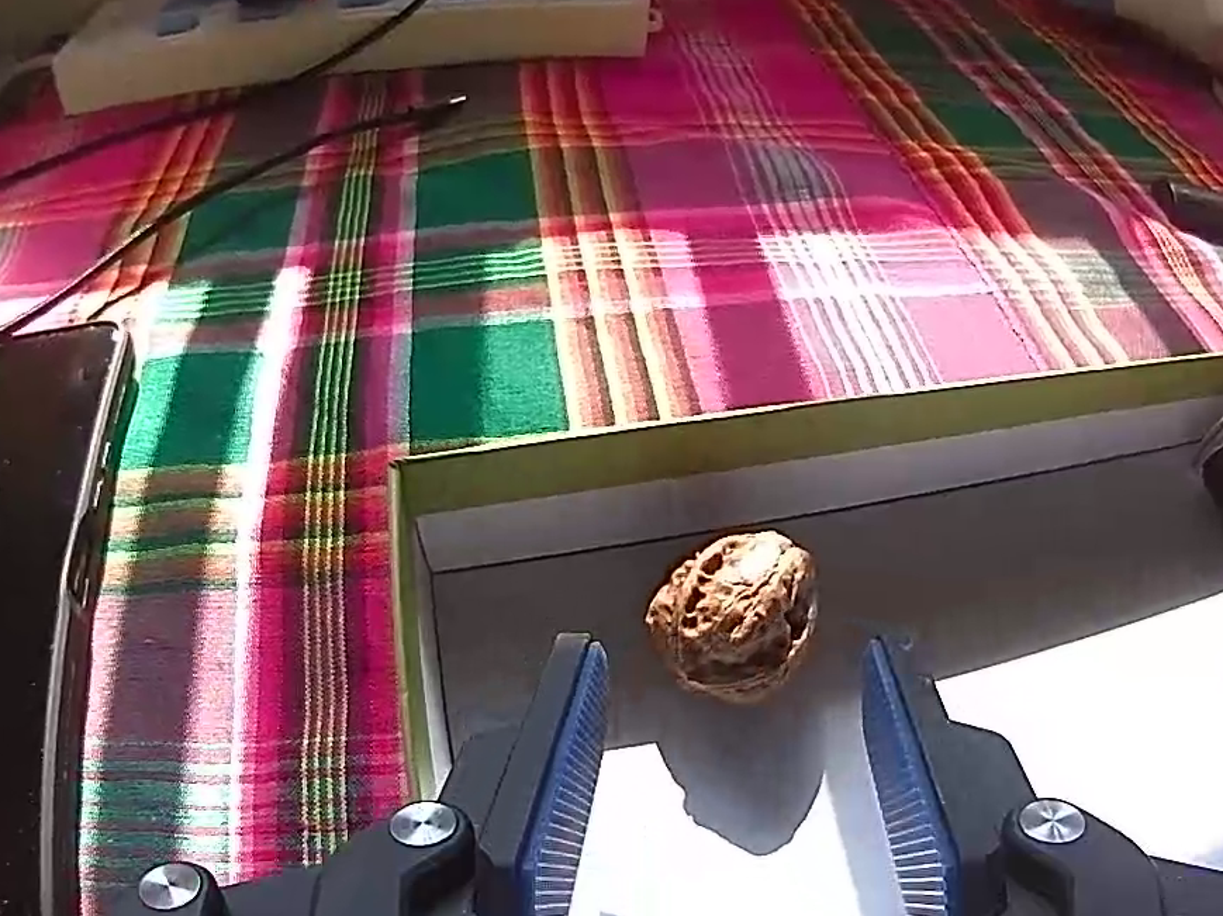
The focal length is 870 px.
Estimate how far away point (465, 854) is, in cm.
7.5
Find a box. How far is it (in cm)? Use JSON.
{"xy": [452, 528], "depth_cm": 15.6}
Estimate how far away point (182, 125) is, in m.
0.27
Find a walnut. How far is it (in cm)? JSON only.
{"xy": [733, 615], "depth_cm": 14.1}
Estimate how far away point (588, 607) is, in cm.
16.5
